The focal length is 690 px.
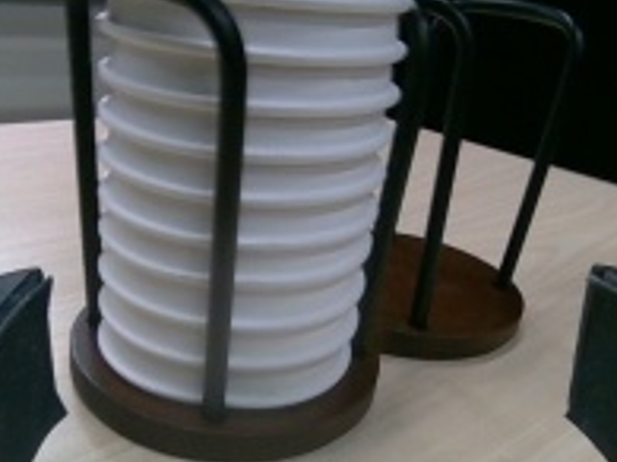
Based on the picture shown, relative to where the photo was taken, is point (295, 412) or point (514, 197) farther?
point (514, 197)

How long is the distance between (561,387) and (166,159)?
17.7cm

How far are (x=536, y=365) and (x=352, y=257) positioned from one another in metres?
0.116

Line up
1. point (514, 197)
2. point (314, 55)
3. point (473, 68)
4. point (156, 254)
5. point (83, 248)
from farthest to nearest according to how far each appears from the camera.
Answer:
point (514, 197) > point (473, 68) > point (83, 248) > point (156, 254) > point (314, 55)

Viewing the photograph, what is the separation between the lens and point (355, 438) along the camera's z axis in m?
0.217

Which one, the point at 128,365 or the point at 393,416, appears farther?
the point at 393,416

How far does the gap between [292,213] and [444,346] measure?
0.114m

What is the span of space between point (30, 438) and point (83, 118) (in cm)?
13.0

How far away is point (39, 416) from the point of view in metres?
0.091

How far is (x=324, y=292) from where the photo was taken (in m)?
0.200

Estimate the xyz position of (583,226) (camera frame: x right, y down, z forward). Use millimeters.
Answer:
(175, -2, 456)

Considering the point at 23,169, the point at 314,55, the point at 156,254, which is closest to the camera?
the point at 314,55

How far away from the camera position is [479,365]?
0.889 ft

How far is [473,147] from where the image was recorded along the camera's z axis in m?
0.631

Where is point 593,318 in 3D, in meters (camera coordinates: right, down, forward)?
(0.037, 0.012, 0.094)

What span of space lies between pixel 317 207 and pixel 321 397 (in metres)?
0.066

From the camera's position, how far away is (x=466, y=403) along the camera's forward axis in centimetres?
24.5

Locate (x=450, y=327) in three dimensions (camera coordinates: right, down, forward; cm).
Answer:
(5.5, 3.8, 27.5)

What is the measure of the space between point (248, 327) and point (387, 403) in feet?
0.237

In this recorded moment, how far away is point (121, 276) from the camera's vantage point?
0.655ft

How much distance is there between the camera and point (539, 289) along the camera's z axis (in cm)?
35.1

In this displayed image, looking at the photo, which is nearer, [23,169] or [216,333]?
[216,333]

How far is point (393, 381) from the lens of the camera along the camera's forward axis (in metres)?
0.252
